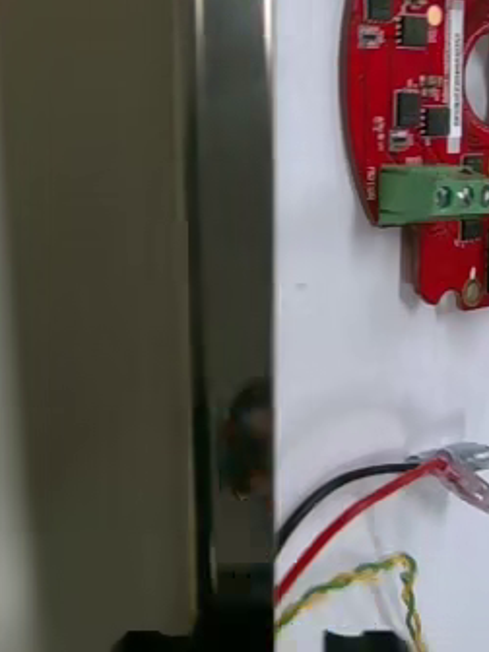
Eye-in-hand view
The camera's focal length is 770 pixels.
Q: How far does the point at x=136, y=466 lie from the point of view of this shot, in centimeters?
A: 13.1 cm
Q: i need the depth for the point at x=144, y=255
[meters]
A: 0.123 m
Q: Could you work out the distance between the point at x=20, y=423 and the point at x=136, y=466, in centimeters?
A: 2.3 cm
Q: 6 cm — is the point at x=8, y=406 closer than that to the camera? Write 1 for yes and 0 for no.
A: 0
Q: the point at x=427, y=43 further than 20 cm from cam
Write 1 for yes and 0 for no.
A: 0
